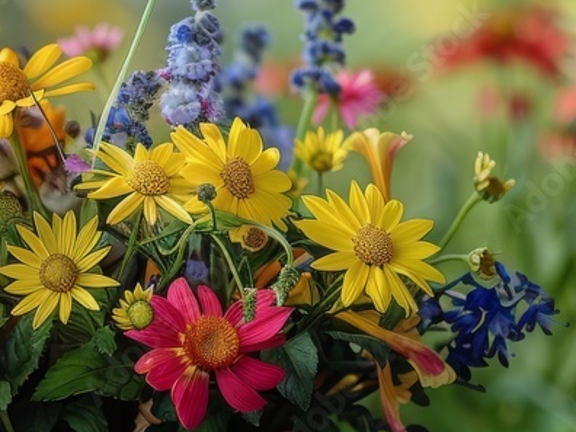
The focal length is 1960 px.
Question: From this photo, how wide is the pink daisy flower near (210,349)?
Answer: Approximately 7.5cm

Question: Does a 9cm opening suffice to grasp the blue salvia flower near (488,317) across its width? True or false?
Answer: True

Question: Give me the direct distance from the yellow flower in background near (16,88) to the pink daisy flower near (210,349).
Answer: Approximately 16.5cm

